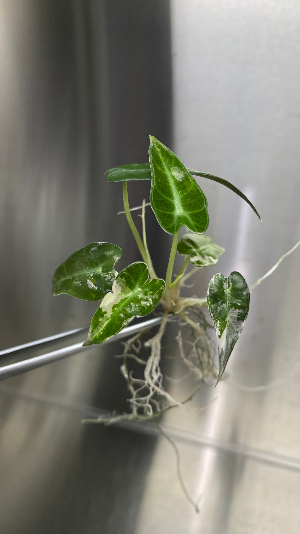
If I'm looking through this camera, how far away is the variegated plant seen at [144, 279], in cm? The camera is 12.9 centimetres from the variegated plant seen at [144, 279].
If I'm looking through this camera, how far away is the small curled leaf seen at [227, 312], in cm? The camera is 12.1 centimetres from the small curled leaf seen at [227, 312].
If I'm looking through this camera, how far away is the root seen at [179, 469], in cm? The camera is 14.2 centimetres from the root seen at [179, 469].
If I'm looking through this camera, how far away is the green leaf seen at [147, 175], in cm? The camera is 12.9 centimetres from the green leaf seen at [147, 175].
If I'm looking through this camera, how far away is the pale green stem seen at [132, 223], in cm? The camera is 14.9 centimetres from the pale green stem seen at [132, 223].
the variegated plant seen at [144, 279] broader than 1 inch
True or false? True
